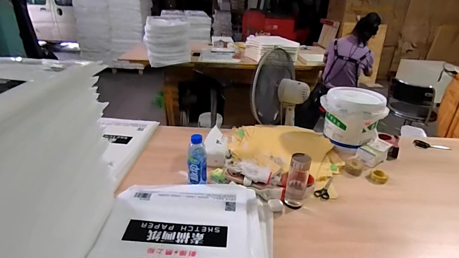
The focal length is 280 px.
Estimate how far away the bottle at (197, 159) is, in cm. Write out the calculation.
Edges: (197, 133), (196, 184)
Physical span parallel to the image plane ≈ 18.0 cm
Span in the image = √((197 − 196)² + (184 − 133)²) = 51 px
Distance = focal length × physical span ÷ span in the image = 280 × 18.0 ÷ 51 = 98.8 cm
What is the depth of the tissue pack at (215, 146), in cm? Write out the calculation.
Edges: (216, 125), (215, 167)
Physical span parallel to the image plane ≈ 17.6 cm
Span in the image = √((216 − 215)² + (167 − 125)²) = 42 px
Distance = focal length × physical span ÷ span in the image = 280 × 17.6 ÷ 42 = 117.3 cm
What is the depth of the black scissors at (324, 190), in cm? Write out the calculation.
Edges: (330, 177), (326, 199)
Physical span parallel to the image plane ≈ 8.6 cm
Span in the image = √((330 − 326)² + (199 − 177)²) = 22 px
Distance = focal length × physical span ÷ span in the image = 280 × 8.6 ÷ 22 = 109.5 cm
